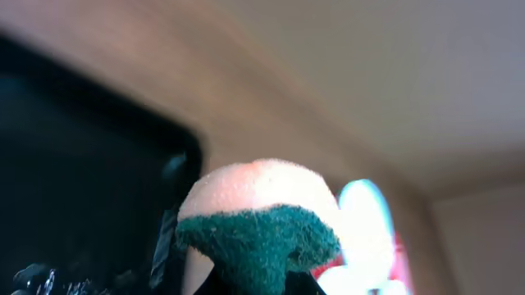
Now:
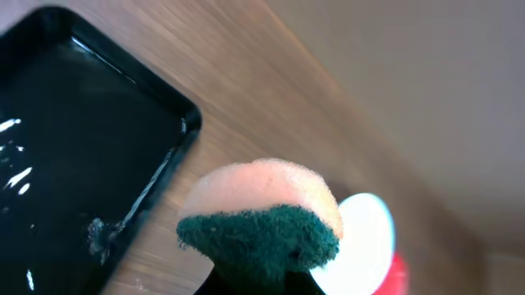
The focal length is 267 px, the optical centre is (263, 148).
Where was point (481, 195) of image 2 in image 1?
[433, 153]
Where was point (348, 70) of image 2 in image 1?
[311, 62]
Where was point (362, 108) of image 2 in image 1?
[327, 98]
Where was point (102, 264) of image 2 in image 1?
out of view
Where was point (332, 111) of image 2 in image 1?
[306, 107]
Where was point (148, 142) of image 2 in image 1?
[148, 187]
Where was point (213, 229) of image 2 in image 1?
on the gripper
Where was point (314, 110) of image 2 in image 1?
[292, 108]
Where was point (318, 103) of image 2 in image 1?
[293, 101]
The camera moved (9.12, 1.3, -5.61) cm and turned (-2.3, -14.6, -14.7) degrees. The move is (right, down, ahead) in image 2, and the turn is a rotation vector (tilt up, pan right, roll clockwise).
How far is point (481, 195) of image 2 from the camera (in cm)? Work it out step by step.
Match in image 1: (433, 153)
Lens distortion: small
Corrected for the turn = (433, 153) rotated by (2.3, 14.6, 14.7) degrees = (541, 205)
Parallax in x = 541 - 481 = 60 px
Pixels from centre = 541 - 263 = 278 px
Depth = (focal length * move right - pixels from centre * move ahead) / parallax = (267 * 9.12 - 278 * (-5.61)) / 60 = (2435.04 - (-1559.58)) / 60 = 3994.62 / 60 = 66.6 cm
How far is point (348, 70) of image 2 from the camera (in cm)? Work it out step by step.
Match in image 1: (311, 62)
Lens distortion: small
Corrected for the turn = (311, 62) rotated by (2.3, 14.6, 14.7) degrees = (412, 67)
Parallax in x = 412 - 348 = 64 px
Pixels from centre = 412 - 263 = 149 px
Depth = (focal length * move right - pixels from centre * move ahead) / parallax = (267 * 9.12 - 149 * (-5.61)) / 64 = (2435.04 - (-835.89)) / 64 = 3270.93 / 64 = 51.1 cm
